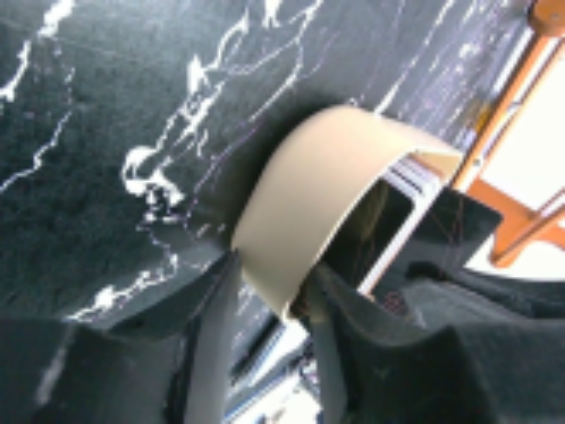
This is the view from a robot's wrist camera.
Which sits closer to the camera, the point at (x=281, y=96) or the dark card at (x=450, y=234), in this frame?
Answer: The point at (x=281, y=96)
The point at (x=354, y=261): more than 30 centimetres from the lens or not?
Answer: No
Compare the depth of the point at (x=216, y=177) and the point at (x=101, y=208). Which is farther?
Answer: The point at (x=216, y=177)
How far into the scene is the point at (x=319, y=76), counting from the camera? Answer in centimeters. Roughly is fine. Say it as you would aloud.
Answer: Fourteen centimetres
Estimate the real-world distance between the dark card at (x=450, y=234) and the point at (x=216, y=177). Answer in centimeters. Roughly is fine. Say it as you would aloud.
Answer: Ten centimetres
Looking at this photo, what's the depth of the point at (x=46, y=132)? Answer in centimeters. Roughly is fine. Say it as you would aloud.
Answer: Seven centimetres
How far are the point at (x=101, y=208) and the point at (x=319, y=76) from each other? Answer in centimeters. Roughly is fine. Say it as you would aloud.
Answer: Nine centimetres
